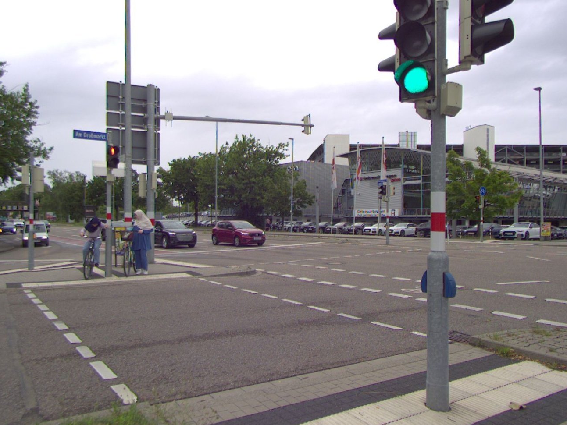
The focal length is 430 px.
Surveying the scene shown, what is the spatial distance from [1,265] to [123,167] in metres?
4.91

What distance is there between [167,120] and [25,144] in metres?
21.4

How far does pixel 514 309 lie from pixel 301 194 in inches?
1744

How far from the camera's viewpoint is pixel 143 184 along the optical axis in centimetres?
1552

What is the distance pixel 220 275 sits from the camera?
1068cm

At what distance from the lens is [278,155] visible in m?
58.6

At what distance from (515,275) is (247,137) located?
5031 centimetres

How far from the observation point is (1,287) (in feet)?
26.7

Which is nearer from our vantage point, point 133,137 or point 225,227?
point 133,137

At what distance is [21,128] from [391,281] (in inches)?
1172

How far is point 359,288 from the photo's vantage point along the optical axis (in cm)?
895

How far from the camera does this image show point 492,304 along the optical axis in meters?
7.71

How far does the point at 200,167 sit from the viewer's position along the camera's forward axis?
57.1m

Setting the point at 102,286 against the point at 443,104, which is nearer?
the point at 443,104

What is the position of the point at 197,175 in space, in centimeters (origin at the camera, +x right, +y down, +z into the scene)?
(-1147, -475, 5696)

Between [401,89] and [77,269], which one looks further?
[77,269]

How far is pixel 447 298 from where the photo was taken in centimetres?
817

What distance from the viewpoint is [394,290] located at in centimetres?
896

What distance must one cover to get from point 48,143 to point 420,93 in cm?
3475

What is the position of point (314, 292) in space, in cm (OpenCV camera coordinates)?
(58, 150, 847)

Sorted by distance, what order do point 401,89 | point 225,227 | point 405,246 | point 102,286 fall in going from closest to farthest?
point 401,89, point 102,286, point 405,246, point 225,227

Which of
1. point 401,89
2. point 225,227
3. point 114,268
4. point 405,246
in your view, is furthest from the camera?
point 225,227

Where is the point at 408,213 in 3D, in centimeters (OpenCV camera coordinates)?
(1677, 10, 6000)
